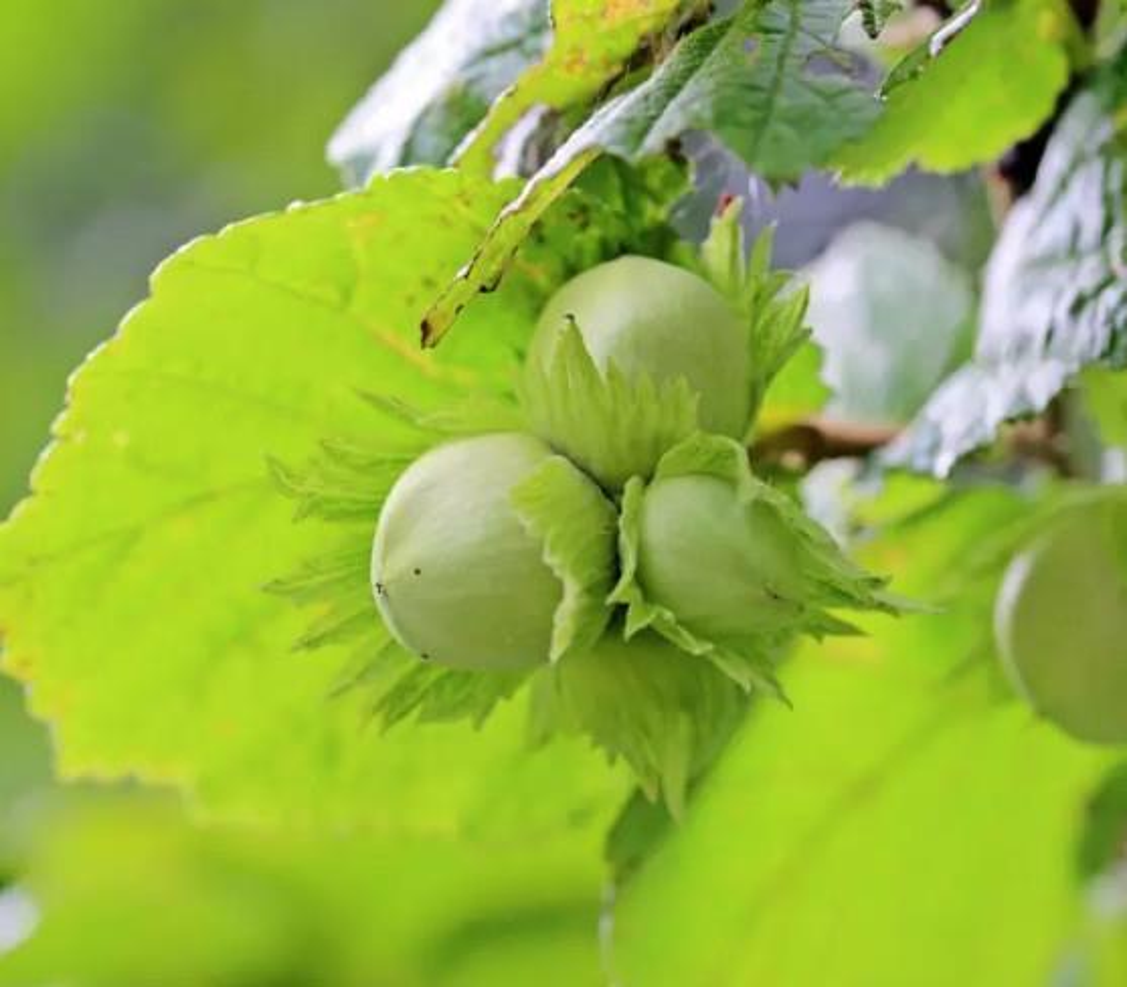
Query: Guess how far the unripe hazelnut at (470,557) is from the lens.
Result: 24.2 centimeters
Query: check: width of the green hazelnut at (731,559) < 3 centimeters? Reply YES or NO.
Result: YES
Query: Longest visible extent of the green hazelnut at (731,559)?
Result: 2.0 centimeters
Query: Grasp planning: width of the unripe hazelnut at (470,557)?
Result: 1.8 centimeters
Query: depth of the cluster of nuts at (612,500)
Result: 25.1 centimeters
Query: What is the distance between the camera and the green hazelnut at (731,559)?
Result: 24.0 centimeters
